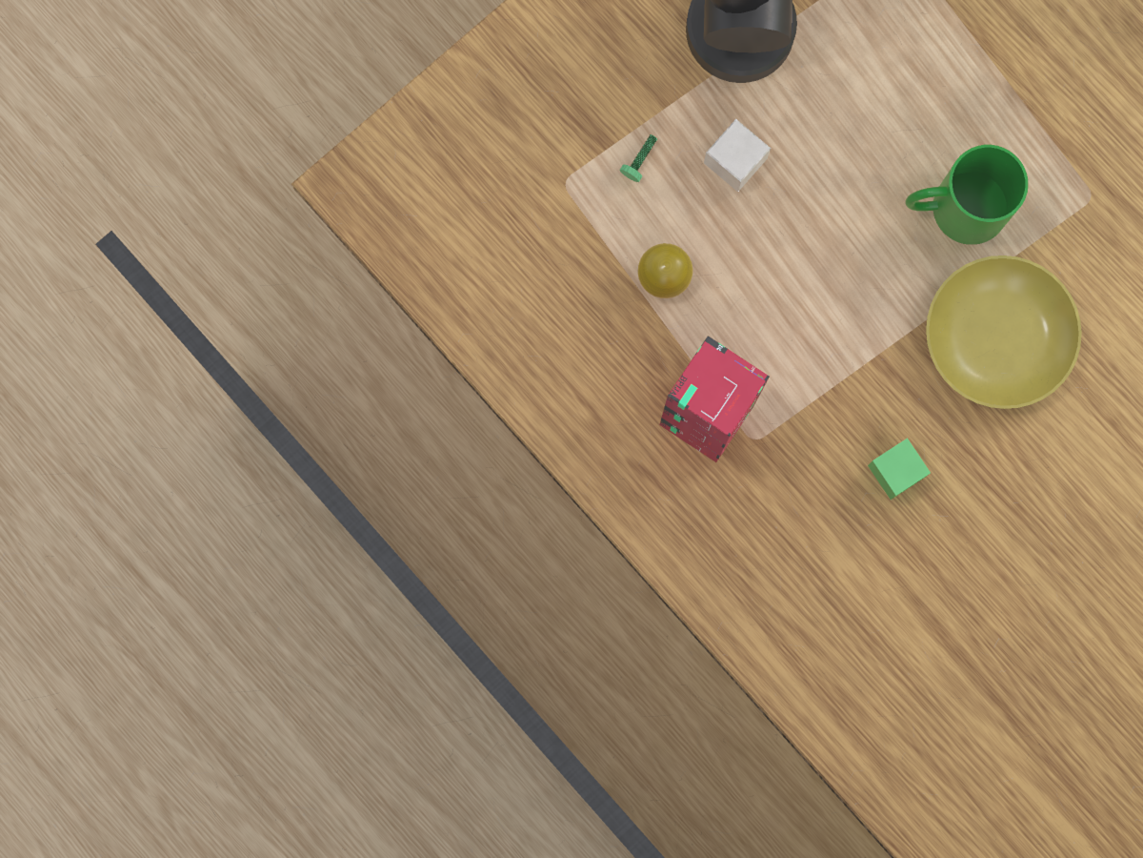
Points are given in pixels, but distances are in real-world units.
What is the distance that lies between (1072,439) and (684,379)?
1.507 ft

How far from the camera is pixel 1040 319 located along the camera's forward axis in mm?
2480

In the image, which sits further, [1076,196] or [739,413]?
[1076,196]

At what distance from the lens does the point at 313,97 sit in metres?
3.25

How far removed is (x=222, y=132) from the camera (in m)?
3.24

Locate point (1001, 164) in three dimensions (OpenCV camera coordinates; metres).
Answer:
(0.438, -0.269, 2.441)

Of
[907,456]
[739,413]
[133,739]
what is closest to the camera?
[739,413]

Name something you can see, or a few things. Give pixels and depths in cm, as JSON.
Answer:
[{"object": "bowl", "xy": [1003, 332], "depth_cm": 247.9}, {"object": "cube", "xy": [736, 155], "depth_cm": 246.0}]

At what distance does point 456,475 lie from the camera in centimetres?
317.9

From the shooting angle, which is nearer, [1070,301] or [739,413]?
[739,413]

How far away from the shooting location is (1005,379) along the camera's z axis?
247.1 centimetres

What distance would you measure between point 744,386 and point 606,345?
25.3cm

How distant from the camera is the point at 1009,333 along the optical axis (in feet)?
8.13

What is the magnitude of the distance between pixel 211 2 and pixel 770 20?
1.15 meters

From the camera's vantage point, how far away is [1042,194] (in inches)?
98.54

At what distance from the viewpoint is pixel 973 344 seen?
247.7cm

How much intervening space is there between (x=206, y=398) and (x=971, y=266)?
1.16 metres

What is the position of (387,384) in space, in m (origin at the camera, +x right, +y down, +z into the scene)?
(-0.245, -0.059, 3.195)
